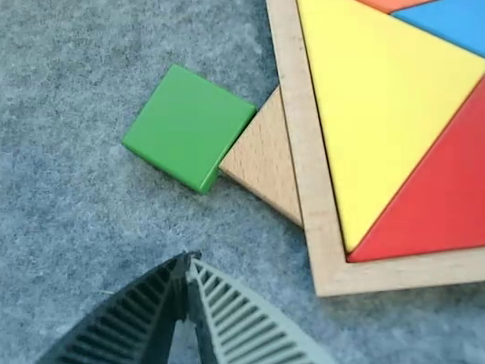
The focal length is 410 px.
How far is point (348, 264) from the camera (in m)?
0.121
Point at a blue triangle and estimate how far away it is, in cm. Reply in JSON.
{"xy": [457, 19], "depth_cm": 12.2}
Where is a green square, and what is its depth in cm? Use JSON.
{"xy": [191, 121], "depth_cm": 14.1}
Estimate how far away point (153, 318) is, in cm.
10.1
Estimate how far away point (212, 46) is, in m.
0.156
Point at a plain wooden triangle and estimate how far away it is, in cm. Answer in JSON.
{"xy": [257, 162], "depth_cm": 13.4}
